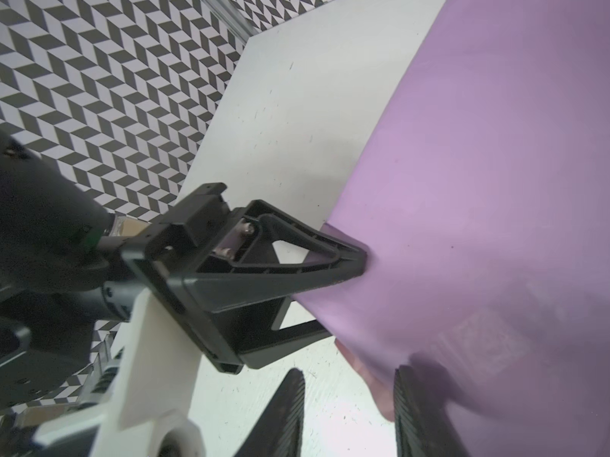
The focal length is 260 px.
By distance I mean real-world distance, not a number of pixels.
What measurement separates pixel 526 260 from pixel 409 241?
0.043 meters

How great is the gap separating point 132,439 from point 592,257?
159mm

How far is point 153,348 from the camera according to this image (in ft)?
0.388

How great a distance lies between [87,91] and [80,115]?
1.79 inches

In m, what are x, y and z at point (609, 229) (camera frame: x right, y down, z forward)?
(0.096, 0.000, 0.075)

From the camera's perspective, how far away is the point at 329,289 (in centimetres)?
12.9

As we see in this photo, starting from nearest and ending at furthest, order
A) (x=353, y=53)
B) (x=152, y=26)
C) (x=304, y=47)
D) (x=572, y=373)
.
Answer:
(x=572, y=373) < (x=353, y=53) < (x=304, y=47) < (x=152, y=26)

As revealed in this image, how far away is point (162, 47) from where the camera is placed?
560 millimetres

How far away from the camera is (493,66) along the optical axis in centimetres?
11.4

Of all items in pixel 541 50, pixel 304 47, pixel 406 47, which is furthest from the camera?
pixel 304 47

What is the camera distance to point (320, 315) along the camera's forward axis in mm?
131

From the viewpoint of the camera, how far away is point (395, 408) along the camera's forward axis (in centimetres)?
8.0

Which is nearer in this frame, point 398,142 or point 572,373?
point 572,373

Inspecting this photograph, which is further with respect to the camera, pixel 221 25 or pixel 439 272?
pixel 221 25

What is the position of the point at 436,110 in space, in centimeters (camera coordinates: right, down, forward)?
(6.8, -5.7, 12.8)

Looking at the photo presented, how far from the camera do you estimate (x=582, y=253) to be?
7.7 cm

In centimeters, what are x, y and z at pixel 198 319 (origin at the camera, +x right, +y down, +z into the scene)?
(-5.3, 4.3, 13.2)

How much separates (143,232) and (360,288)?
107mm

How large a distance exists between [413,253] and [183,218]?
11.1 cm

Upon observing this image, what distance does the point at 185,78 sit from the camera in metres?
0.598

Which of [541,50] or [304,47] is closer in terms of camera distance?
[541,50]

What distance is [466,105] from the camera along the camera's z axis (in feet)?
0.386

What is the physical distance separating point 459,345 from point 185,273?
0.116 metres
